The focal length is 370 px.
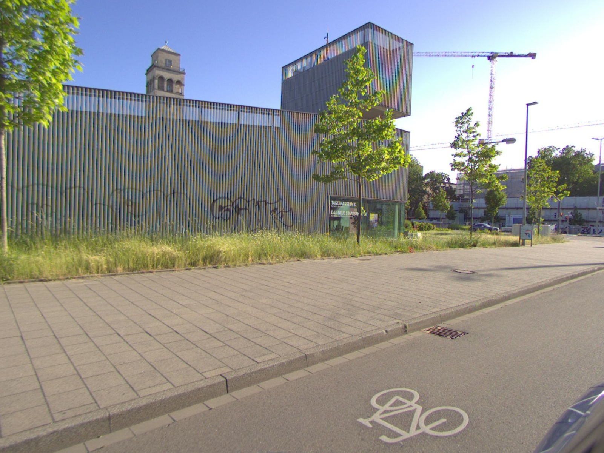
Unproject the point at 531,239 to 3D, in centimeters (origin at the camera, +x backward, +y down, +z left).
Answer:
(-2656, 88, -1558)

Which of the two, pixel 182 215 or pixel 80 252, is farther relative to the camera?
pixel 182 215

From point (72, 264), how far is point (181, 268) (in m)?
2.26

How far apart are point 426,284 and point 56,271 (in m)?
7.62

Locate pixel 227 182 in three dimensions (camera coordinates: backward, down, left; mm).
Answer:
(-18020, -2051, 3622)

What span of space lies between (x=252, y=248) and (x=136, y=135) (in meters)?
8.39

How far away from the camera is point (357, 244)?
1435 centimetres

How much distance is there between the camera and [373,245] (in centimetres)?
1603

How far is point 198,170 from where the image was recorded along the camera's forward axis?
1705 centimetres

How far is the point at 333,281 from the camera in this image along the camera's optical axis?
8158 millimetres

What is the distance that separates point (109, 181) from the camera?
14666 mm

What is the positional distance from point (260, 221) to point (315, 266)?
9.52m

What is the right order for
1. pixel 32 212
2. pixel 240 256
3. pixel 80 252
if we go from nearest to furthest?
pixel 80 252 < pixel 240 256 < pixel 32 212

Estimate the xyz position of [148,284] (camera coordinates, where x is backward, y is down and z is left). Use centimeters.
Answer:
(-685, 105, 287)

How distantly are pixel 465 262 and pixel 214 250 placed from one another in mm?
8260

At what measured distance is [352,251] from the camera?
44.3ft

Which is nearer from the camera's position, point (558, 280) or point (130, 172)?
point (558, 280)

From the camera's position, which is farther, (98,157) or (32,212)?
(98,157)

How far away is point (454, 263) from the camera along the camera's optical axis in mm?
12216

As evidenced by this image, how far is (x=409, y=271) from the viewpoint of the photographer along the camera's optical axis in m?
10.1

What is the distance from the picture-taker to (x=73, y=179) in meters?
13.8

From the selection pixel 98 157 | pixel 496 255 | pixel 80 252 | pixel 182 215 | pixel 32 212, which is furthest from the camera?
pixel 182 215

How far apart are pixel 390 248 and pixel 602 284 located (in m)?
6.74
